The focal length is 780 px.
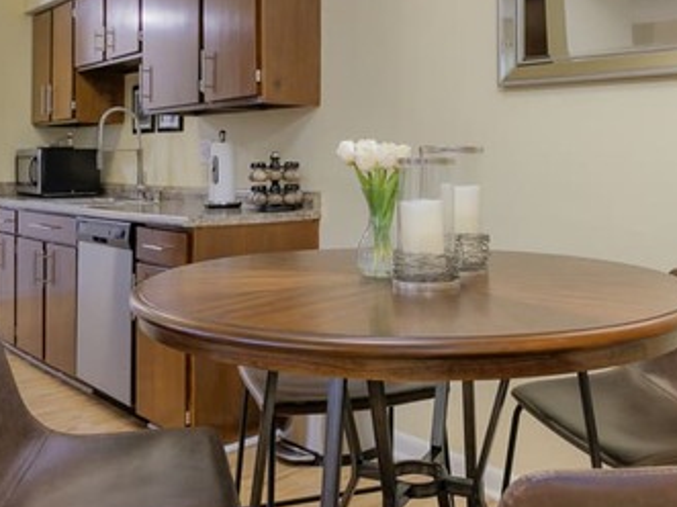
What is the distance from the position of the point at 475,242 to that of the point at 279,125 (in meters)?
2.03

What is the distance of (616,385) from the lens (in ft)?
5.99

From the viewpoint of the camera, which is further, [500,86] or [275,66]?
[275,66]

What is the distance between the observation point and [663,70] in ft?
6.63

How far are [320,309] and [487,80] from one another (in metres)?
1.58

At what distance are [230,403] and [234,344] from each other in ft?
6.71

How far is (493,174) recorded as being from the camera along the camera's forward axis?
2507 millimetres

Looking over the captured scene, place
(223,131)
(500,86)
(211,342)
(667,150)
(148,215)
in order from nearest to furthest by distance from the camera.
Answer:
(211,342) → (667,150) → (500,86) → (148,215) → (223,131)

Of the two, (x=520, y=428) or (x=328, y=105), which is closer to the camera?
(x=520, y=428)

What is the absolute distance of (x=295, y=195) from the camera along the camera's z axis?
325 cm

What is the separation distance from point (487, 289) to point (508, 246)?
1.15m

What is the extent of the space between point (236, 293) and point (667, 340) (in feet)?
2.25

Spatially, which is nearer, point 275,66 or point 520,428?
point 520,428

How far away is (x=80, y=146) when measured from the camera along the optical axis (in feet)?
16.6

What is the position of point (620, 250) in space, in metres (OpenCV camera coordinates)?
(0.81, -0.01, 2.18)

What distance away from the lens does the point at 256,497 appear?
4.90 feet

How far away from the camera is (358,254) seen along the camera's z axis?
5.11ft

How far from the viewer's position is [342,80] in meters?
3.07

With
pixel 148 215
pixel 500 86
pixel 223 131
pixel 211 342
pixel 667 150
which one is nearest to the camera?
pixel 211 342

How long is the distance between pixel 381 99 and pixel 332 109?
0.29 metres

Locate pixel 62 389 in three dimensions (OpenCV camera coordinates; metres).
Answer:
(-1.30, 0.64, 3.79)

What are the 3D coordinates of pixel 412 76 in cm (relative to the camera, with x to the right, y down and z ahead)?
(27, -64, 277)

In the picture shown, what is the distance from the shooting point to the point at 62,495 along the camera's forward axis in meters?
1.27
